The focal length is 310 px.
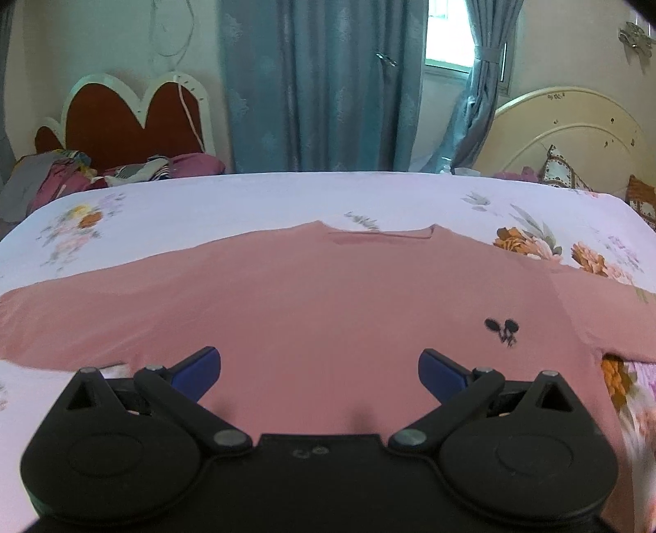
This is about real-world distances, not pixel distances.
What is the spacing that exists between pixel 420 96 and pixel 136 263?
3.971ft

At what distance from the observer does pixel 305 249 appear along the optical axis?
1.240 ft

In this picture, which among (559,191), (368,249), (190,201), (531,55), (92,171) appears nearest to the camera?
(368,249)

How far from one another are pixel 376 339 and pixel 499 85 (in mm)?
1523

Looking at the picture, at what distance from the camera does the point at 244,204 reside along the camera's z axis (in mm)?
483

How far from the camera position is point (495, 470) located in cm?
4.4

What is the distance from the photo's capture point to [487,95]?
101.5cm

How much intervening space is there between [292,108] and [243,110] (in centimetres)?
22.3

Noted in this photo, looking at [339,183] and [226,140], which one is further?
[226,140]

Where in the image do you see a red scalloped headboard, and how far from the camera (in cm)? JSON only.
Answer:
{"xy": [131, 119], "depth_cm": 121.1}

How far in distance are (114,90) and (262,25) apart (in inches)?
33.94

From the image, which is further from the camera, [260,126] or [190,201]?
[260,126]

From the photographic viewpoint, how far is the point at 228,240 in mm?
396

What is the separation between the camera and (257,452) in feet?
0.183

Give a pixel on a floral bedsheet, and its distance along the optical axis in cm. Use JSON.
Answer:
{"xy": [245, 204], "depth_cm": 48.3}

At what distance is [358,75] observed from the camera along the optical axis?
1070mm

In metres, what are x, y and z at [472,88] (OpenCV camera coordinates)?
(0.675, -0.832, 1.037)

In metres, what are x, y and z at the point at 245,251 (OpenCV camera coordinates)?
(-0.094, -0.032, 0.378)

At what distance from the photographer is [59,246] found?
409mm
